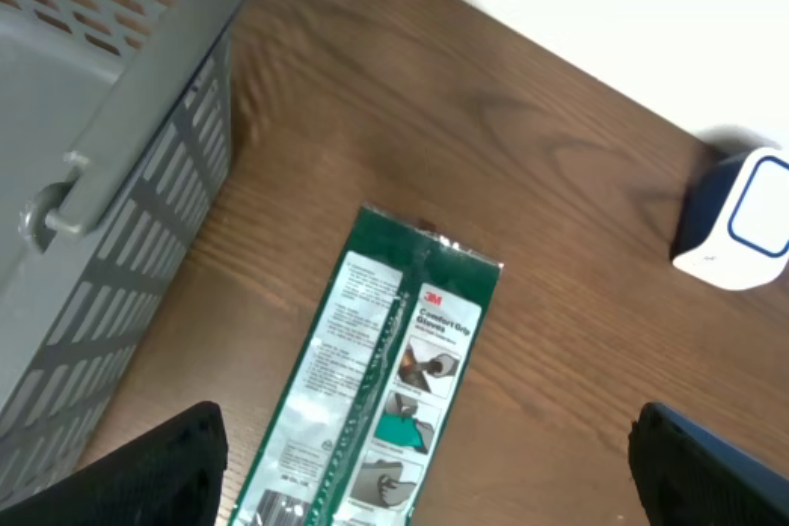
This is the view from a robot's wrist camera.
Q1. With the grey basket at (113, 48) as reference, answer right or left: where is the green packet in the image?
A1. right

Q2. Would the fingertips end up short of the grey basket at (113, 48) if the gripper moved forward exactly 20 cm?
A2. yep

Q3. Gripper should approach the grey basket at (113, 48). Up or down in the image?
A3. up

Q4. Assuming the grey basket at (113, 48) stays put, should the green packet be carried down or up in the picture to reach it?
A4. up

